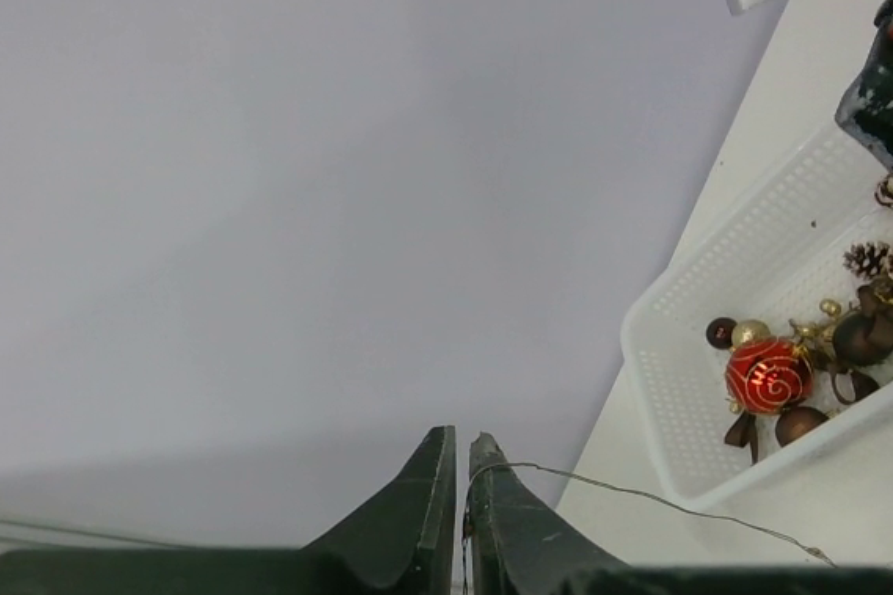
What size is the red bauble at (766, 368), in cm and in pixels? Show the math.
True size ≈ 6.7 cm
Edges: (758, 342), (781, 411)
Size in pixels = √((781 - 758)² + (411 - 342)²) = 73 px
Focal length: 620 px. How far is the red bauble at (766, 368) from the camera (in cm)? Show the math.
Distance from the camera = focal length × true size / size in pixels = 620 × 6.7 / 73 = 56.9 cm
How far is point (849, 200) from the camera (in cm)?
58.4
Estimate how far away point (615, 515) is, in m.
0.804
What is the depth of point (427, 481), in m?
0.109
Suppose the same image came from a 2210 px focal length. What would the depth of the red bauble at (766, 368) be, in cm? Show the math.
Distance from the camera = focal length × true size / size in pixels = 2210 × 6.7 / 73 = 202.8 cm
